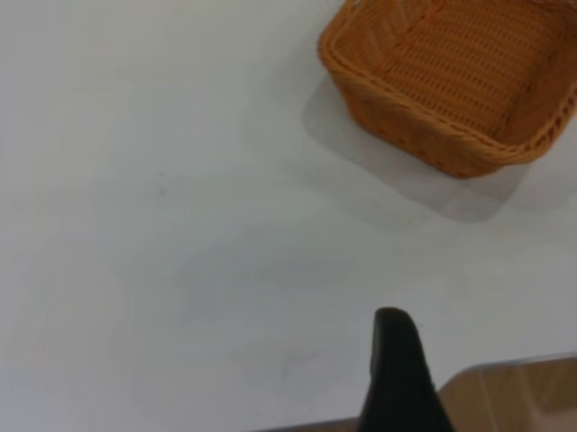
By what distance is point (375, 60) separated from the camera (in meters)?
0.52

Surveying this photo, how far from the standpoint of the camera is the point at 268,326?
1.409 feet

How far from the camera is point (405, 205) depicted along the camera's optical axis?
18.75 inches

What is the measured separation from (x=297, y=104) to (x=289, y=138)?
0.130 ft

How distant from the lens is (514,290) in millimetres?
439

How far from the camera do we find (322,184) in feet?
1.60

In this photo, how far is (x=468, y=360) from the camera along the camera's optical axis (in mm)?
414

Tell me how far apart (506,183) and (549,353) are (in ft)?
0.49

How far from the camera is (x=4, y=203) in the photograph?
0.48m

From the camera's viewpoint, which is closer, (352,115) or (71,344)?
(71,344)

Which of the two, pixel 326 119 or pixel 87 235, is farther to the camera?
pixel 326 119

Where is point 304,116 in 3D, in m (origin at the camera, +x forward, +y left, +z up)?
(0.523, -0.009, 0.101)

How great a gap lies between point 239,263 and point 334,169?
122 millimetres

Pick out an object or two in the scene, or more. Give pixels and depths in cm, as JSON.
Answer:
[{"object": "basket", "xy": [451, 82], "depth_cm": 51.5}]

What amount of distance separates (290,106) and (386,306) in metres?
0.21

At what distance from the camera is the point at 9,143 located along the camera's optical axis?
51.4 cm

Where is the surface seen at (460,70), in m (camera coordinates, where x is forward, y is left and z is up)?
(0.521, -0.155, 0.143)

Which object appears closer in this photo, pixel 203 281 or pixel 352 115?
pixel 203 281
